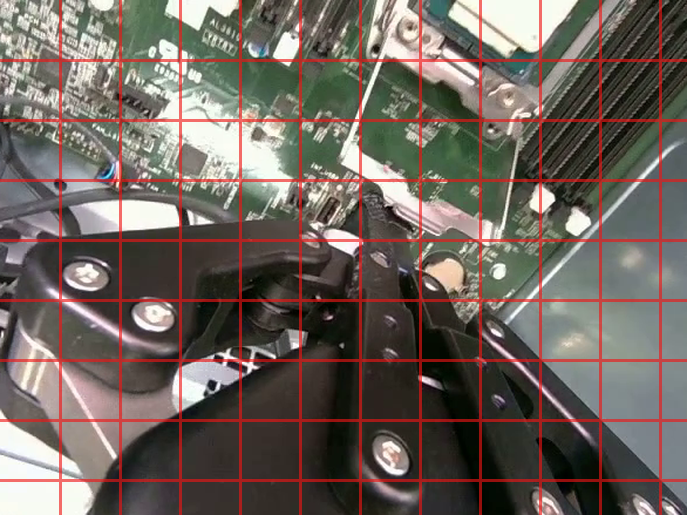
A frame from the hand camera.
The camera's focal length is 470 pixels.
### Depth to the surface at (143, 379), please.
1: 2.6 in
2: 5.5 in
1: 2.6 in

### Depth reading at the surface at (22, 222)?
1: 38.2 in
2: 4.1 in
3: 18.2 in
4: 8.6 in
4: 8.6 in

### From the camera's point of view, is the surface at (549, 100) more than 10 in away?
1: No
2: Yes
1: No

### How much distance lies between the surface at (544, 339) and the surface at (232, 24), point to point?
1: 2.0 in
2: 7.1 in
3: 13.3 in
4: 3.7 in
2: 7.1 in

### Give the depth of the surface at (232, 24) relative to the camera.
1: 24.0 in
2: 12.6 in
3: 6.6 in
3: 6.6 in

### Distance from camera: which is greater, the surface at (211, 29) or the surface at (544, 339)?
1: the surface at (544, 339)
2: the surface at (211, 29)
1: the surface at (544, 339)

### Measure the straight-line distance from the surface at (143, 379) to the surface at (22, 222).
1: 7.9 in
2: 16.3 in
1: 7.9 in

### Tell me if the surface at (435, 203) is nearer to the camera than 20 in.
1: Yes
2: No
1: Yes

